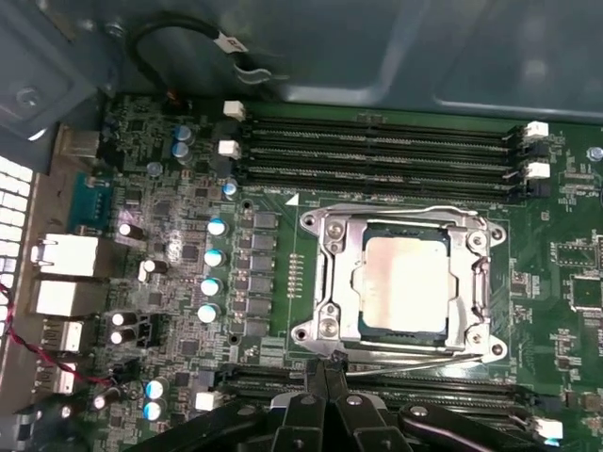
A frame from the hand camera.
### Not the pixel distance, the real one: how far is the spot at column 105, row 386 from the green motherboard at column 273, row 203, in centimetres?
Approx. 11.9 cm

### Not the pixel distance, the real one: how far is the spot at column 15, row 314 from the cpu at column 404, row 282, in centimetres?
Approx. 16.7 cm

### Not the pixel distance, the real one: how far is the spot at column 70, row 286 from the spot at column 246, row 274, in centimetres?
Approx. 7.6 cm

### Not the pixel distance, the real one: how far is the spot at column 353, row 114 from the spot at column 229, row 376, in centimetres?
Approx. 14.4 cm

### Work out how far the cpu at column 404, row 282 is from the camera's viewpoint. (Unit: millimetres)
Approx. 177 mm

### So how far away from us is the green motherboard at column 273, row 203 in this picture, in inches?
Approx. 7.5 in

